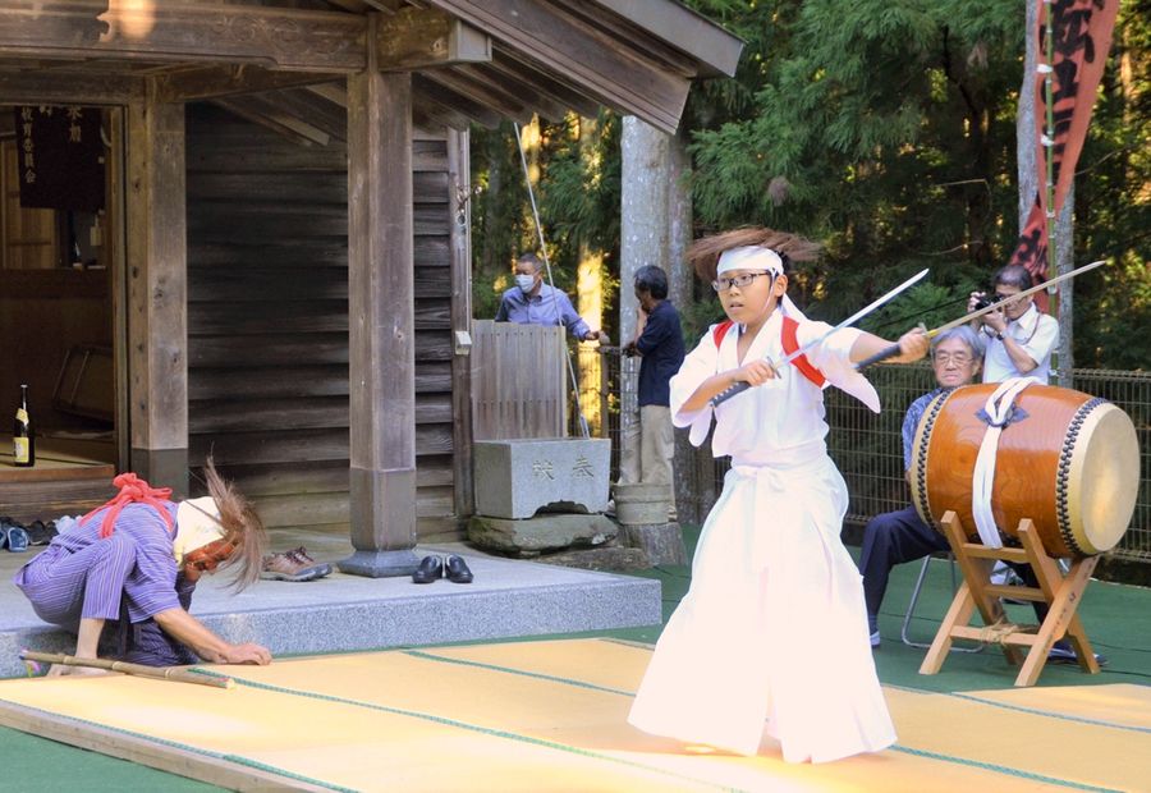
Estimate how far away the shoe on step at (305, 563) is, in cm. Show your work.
Edges: (279, 568), (332, 568)
Real span ≈ 25.2 cm
Apparent span = 332 − 279 = 53 px
Focal length ≈ 1790 px
Distance = focal length × real span / apparent span = 1790 × 25.2 / 53 = 851.1 cm
